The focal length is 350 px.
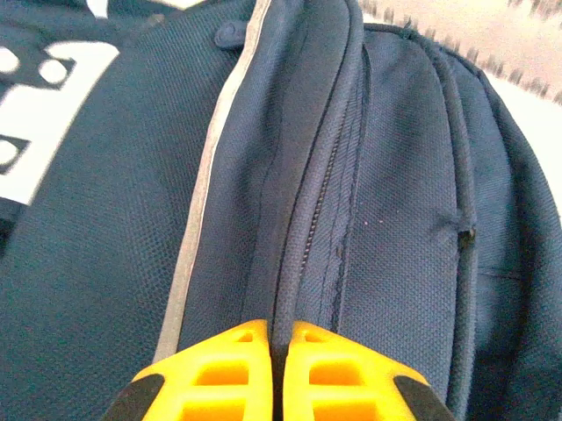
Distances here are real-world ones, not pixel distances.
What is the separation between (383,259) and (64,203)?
0.134 metres

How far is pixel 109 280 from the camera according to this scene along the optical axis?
0.437 ft

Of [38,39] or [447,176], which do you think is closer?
[447,176]

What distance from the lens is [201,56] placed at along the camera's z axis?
167mm

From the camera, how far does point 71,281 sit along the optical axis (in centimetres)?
13.5

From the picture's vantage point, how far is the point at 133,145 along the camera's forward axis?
155 millimetres

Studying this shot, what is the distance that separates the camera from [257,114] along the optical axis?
5.43 inches

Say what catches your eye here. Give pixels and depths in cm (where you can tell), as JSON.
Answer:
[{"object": "closed zipper", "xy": [320, 205]}, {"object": "bag", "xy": [395, 220], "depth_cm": 12.5}]

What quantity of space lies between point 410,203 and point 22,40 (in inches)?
10.64

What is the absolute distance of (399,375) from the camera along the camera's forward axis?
0.064m

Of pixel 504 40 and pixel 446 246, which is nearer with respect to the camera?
pixel 446 246

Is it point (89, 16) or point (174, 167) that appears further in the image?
point (89, 16)

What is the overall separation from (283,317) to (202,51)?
0.463 ft

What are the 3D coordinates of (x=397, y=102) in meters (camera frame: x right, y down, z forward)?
(0.053, -0.048, 0.148)

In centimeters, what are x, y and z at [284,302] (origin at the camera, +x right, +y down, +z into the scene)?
(0.2, 2.1, 8.1)

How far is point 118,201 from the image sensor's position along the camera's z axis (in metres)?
0.144

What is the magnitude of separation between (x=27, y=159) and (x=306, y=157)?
18.5 centimetres

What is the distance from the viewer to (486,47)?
16.77 inches
